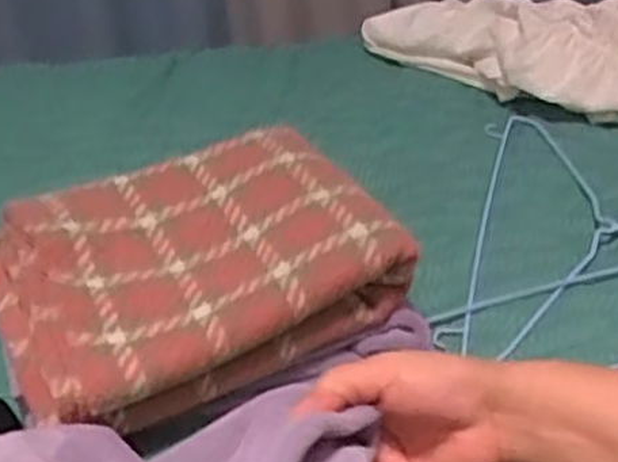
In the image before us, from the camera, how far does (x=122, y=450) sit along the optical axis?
0.619 m

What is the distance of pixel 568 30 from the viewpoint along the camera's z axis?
105.8 centimetres

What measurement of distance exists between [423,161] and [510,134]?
0.107 meters

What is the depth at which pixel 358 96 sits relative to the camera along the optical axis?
117.0 cm

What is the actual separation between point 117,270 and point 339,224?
0.191 metres

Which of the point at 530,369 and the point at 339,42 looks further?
the point at 339,42

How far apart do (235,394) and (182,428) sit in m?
0.052

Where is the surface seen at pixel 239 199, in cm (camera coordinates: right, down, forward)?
(-6.2, -2.8, 77.4)

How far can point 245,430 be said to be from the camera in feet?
1.464

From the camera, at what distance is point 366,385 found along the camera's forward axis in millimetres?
420

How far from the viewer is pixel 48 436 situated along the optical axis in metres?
0.624

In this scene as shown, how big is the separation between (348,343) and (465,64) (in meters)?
0.562

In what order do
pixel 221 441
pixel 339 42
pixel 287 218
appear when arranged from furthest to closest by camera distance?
pixel 339 42, pixel 287 218, pixel 221 441

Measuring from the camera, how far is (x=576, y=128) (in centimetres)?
103.2

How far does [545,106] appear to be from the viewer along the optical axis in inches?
41.52

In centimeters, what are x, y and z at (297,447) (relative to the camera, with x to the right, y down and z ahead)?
(-0.5, 9.2, 36.8)

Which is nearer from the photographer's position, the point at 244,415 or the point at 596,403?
the point at 596,403

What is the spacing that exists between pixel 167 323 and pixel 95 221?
13.3 cm

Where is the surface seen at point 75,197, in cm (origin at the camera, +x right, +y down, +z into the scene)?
(-20.9, -3.0, 78.4)

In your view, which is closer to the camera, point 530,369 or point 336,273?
point 530,369

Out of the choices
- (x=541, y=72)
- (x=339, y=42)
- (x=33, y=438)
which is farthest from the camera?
(x=339, y=42)

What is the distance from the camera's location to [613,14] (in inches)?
40.12

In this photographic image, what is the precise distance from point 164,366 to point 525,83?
2.047 ft
